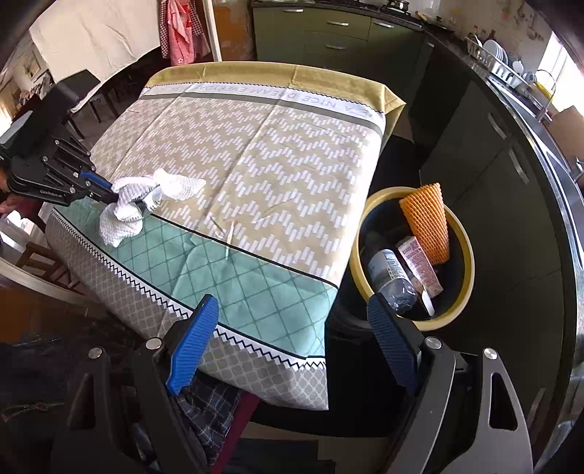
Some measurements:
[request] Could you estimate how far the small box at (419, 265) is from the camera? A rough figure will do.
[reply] 33 centimetres from the camera.
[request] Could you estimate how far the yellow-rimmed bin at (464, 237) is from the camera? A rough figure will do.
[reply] 30 centimetres from the camera.
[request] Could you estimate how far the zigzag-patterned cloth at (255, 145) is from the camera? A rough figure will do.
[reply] 31 centimetres from the camera.
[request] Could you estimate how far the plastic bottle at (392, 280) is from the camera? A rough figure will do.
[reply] 29 centimetres from the camera.
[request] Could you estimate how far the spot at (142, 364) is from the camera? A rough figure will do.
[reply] 6 centimetres from the camera.
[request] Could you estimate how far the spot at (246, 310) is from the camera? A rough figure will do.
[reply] 22 centimetres from the camera.
